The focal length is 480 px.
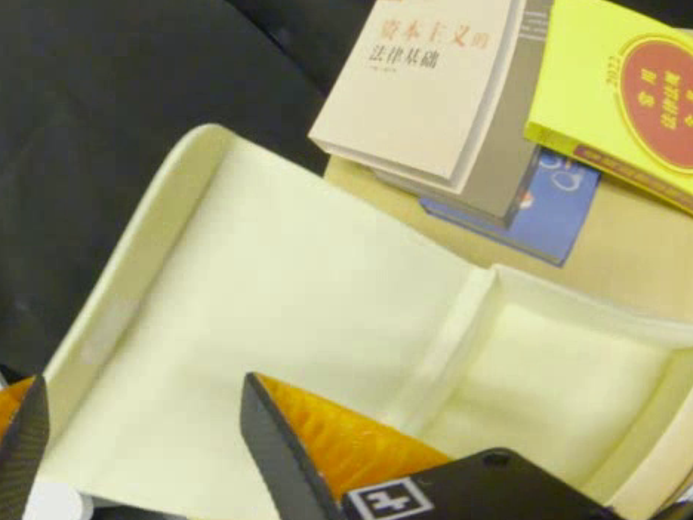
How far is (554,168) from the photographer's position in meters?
0.440

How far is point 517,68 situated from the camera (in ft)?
1.368

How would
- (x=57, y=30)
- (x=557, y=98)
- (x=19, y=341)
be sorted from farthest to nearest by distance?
(x=19, y=341) > (x=57, y=30) > (x=557, y=98)

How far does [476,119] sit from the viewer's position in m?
0.411

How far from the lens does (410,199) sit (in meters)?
0.546

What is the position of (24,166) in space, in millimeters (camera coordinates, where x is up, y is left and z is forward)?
(153, 477, 584)

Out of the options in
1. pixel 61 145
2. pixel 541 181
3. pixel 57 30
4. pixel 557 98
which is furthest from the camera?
pixel 61 145

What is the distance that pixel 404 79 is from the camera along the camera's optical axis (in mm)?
454

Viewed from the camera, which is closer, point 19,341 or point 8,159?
point 8,159

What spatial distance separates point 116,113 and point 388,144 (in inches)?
18.53

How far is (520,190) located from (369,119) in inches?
6.80

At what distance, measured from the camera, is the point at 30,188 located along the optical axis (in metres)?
0.607

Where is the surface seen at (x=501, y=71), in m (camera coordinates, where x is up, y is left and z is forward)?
(0.189, -0.167, 0.416)

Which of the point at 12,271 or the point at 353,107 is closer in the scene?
the point at 353,107

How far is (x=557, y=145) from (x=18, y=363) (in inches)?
36.33

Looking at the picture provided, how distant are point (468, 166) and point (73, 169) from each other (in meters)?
0.587

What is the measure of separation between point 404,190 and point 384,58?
0.164m

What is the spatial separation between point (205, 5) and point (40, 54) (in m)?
0.296

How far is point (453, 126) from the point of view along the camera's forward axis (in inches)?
16.42

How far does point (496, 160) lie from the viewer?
42.6 centimetres

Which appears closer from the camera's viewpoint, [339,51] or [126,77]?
[126,77]

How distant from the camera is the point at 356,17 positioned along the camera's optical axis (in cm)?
67.0

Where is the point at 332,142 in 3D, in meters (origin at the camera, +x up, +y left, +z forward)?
(0.134, 0.011, 0.475)
